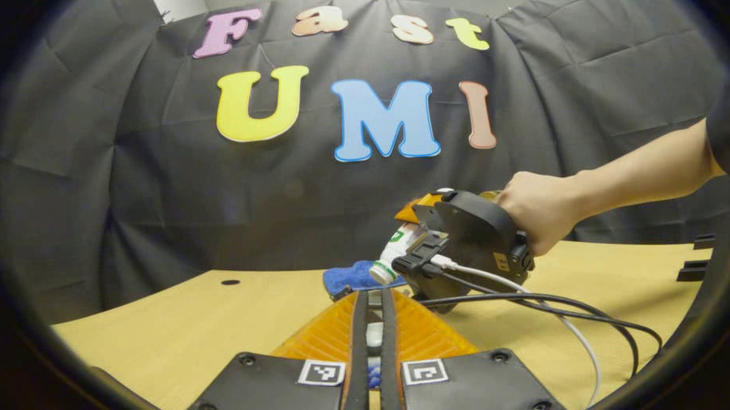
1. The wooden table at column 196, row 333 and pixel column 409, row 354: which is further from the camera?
The wooden table at column 196, row 333
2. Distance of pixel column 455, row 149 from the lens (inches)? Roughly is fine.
34 inches
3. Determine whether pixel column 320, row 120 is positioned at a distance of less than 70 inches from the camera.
Yes
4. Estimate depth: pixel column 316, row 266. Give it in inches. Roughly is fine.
31 inches
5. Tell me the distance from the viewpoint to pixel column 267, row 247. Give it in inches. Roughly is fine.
30 inches
